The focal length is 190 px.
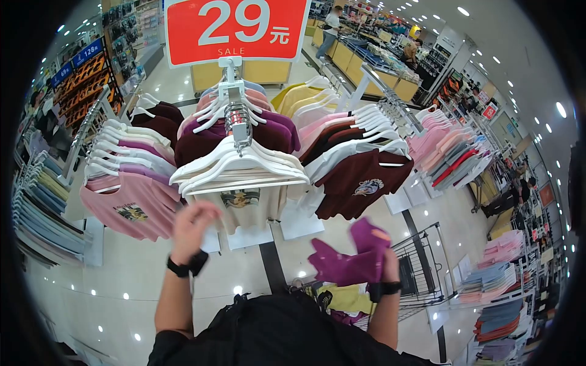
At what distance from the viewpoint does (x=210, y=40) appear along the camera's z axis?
243 mm

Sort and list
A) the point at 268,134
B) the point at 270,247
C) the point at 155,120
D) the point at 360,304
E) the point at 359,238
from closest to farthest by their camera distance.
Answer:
the point at 359,238, the point at 268,134, the point at 155,120, the point at 360,304, the point at 270,247

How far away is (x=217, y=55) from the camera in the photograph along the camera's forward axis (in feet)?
0.902

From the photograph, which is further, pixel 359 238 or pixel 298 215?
pixel 298 215

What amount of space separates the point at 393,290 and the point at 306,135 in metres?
0.641

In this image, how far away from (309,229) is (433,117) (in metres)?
1.569

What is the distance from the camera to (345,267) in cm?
49.9

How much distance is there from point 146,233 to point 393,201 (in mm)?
2337

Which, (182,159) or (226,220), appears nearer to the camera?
(182,159)

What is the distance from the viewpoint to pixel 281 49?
29.4 cm

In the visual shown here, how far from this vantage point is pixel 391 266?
432 mm

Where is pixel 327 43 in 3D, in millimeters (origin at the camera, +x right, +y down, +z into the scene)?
(646, -3160, 3133)

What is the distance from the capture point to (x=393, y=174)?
73.0cm

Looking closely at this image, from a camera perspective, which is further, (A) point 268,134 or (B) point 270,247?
(B) point 270,247

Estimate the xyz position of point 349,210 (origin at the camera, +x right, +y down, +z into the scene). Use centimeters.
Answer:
(30.5, 12.5, 106.4)

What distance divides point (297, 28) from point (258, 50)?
0.089 meters

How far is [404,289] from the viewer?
3.196ft

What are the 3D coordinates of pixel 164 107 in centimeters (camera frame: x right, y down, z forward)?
(-69.0, -42.3, 72.0)

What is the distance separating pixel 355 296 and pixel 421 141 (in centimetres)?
145.6

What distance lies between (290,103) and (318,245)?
0.813 meters

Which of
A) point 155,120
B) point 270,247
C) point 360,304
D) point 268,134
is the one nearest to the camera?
point 268,134

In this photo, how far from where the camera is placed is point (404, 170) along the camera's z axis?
72.8cm

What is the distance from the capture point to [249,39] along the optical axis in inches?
10.26
